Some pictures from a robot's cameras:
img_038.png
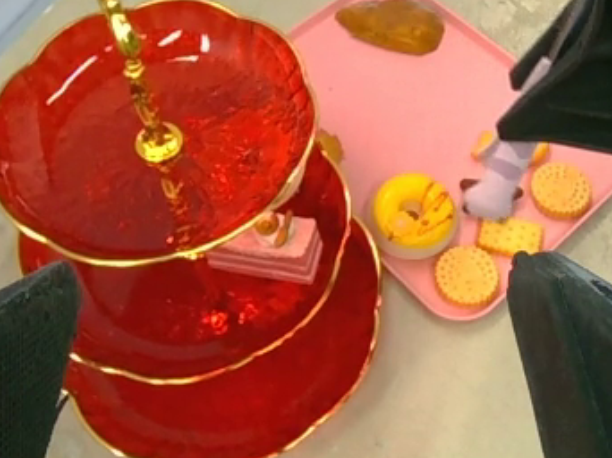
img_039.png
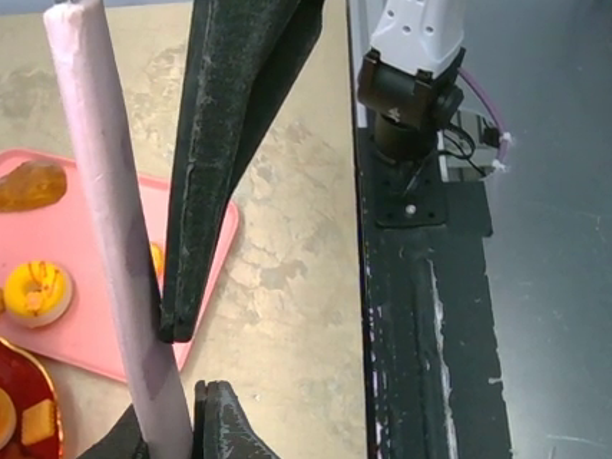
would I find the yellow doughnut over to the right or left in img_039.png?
left

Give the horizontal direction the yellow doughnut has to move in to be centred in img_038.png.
left

